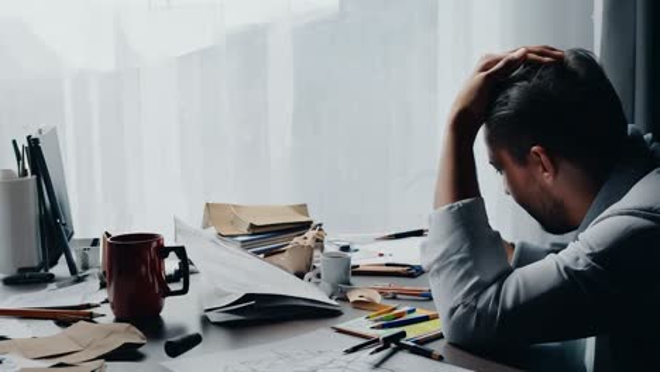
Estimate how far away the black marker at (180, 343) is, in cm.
92.8
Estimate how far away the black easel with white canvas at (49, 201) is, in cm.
134.3
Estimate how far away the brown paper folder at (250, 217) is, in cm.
159.2
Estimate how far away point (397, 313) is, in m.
1.061
